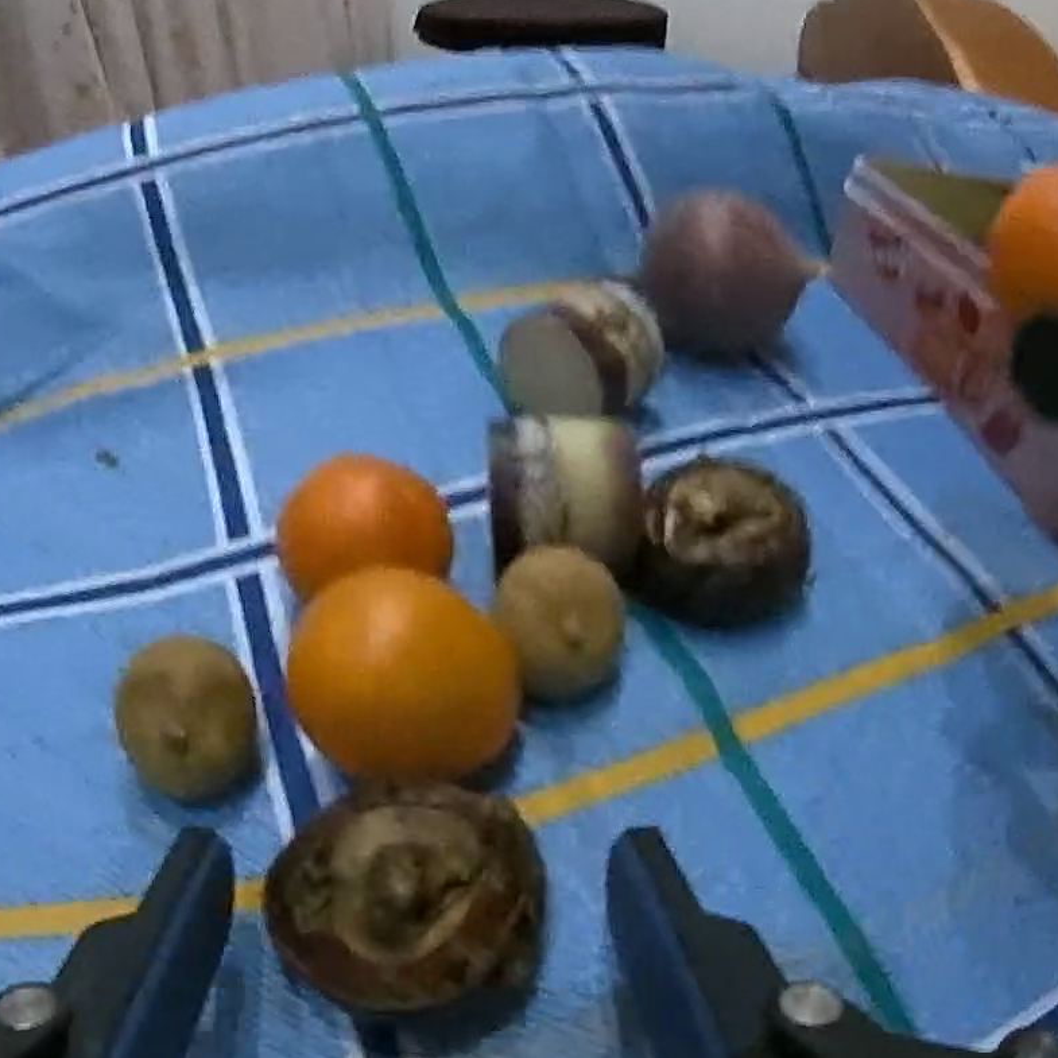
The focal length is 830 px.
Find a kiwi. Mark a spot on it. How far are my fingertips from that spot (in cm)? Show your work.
Where the fingertips would meet: pixel (413, 852), depth ≈ 13.1 cm
Kiwi: pixel (188, 723), depth ≈ 13.5 cm
Ahead = object depth - fingertip depth = 13.5 - 13.1 = 0.4 cm
Right of the fingertips ≈ -3.8 cm
Down from the fingertips ≈ -2.0 cm
Distance = √(ahead² + right² + down²) = √(0.4² + (-3.8)² + (-2.0)²) = 4.3 cm
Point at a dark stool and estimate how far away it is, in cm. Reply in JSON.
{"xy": [503, 16], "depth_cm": 146.3}
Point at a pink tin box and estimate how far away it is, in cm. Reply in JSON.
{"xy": [907, 259], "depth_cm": 20.6}
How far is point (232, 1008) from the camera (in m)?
0.12
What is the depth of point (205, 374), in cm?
22.4
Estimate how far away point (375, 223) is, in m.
0.24
